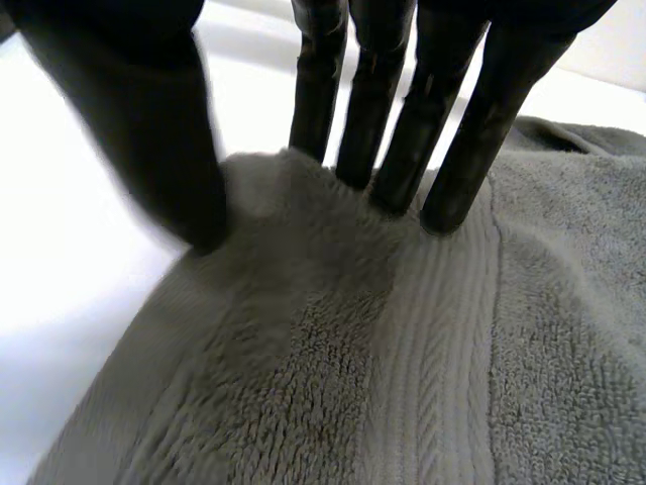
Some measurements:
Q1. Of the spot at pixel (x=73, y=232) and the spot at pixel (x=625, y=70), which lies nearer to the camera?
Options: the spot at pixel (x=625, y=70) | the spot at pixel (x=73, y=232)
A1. the spot at pixel (x=73, y=232)

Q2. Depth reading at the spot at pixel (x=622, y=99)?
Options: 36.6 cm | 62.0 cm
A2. 62.0 cm

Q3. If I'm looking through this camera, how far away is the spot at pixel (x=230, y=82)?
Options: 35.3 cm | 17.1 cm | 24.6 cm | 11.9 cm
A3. 35.3 cm

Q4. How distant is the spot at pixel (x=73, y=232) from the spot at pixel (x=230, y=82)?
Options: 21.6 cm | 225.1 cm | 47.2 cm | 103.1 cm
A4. 21.6 cm

